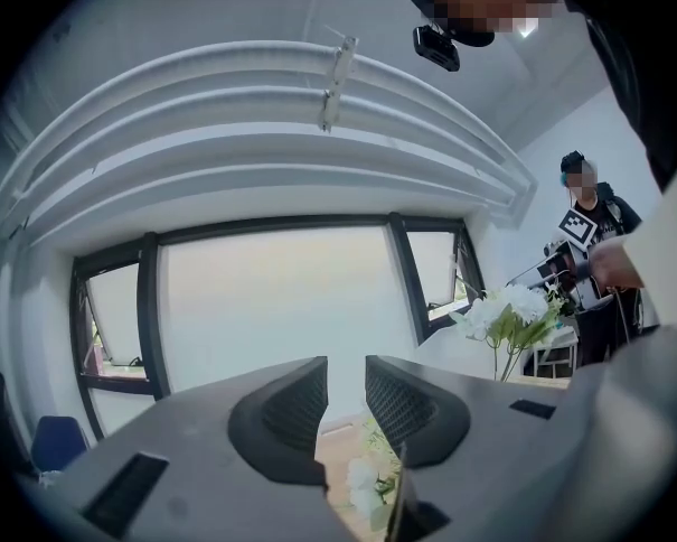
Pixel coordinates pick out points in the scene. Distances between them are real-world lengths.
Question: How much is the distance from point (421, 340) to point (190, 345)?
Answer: 55.6 inches.

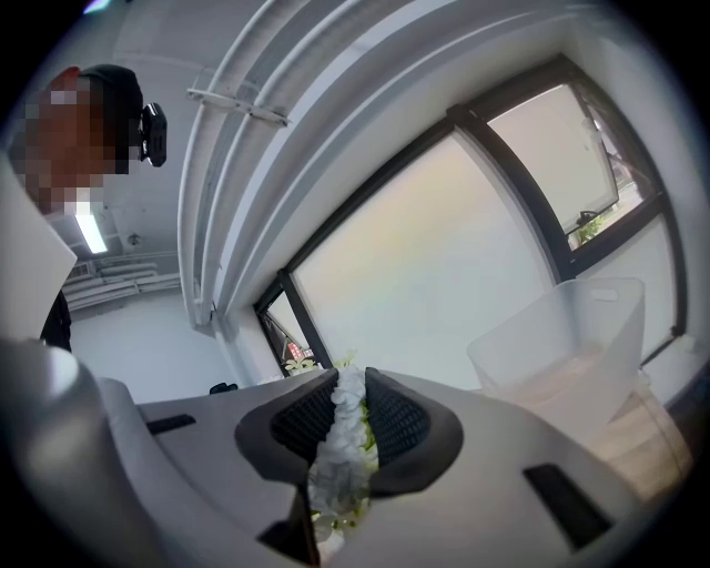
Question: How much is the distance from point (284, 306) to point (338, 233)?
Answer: 42.5 inches.

